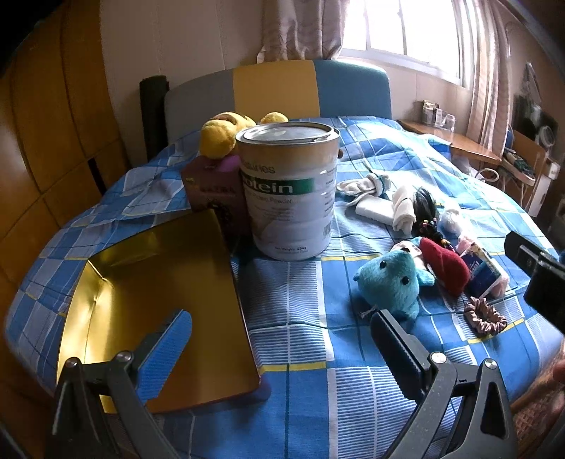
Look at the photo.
The scene depth at the gold tin tray located at (148, 304) is 0.261 m.
In this photo, of the surface at (131, 97) and the tall protein powder can located at (289, 191), the one closer to the camera is the tall protein powder can located at (289, 191).
Between the maroon box located at (215, 198) and the teal plush toy located at (392, 282), the one lying at greater depth is the maroon box.
In terms of distance to the camera, between the surface at (314, 424) and the surface at (307, 241) the larger belongs to the surface at (307, 241).
The camera is separated from the surface at (261, 91) by 0.783 m.
In this image, the surface at (227, 101) is behind the surface at (197, 175) by roughly 0.514 m.
The surface at (242, 315) has a depth from the camera of 0.184 m.
